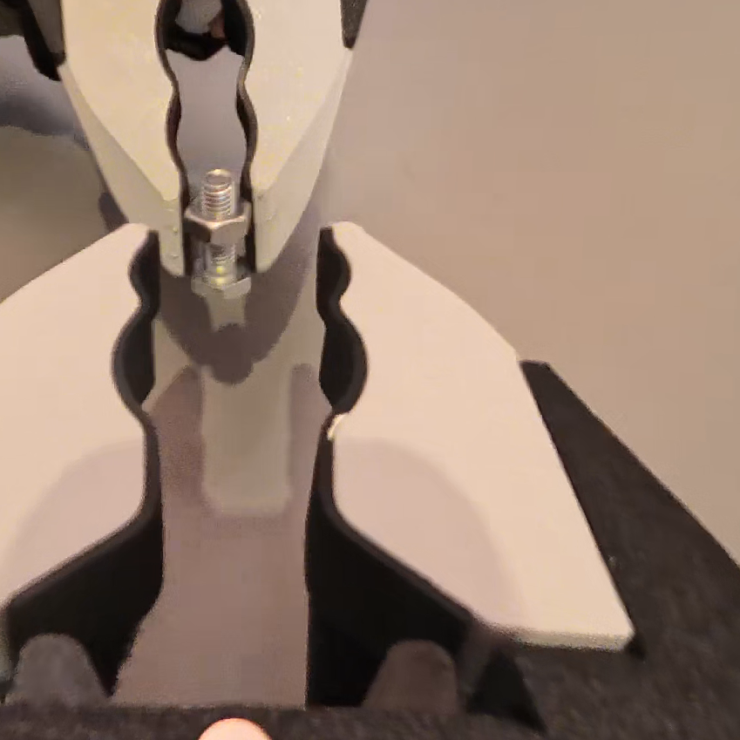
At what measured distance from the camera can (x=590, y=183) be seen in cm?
29.3

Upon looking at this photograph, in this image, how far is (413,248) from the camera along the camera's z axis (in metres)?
0.277

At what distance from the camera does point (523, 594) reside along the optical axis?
72 millimetres

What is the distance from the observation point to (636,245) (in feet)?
0.915

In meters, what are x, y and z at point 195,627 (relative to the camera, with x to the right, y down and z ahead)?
(-0.054, 0.074, 0.212)

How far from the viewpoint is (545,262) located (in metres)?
0.275

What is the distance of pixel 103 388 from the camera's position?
0.083 m

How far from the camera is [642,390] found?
0.252 meters

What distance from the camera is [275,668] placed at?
208mm

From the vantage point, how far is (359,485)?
7.9 centimetres
